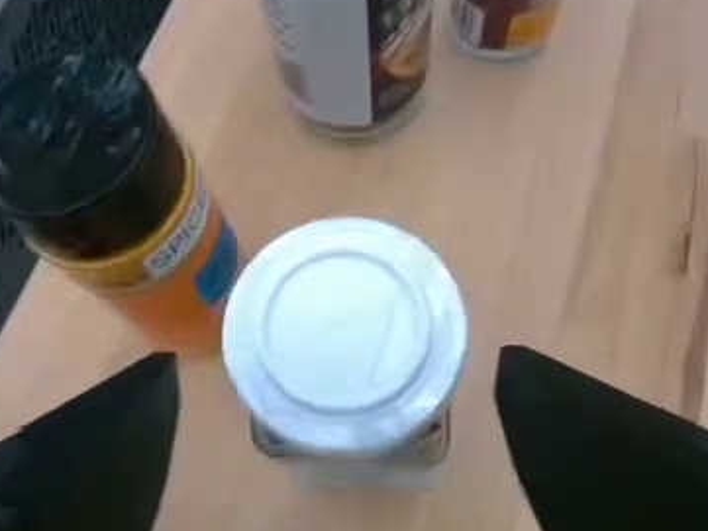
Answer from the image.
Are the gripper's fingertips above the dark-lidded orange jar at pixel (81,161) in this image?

No.

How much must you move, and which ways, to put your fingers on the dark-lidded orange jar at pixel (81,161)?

Approximately 0.054m to the left, 0.031m up and 0.035m forward.

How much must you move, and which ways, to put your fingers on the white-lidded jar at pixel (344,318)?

Approximately 0.000m to the left, 0.007m up and 0.009m forward.

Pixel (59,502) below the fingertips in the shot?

Yes.

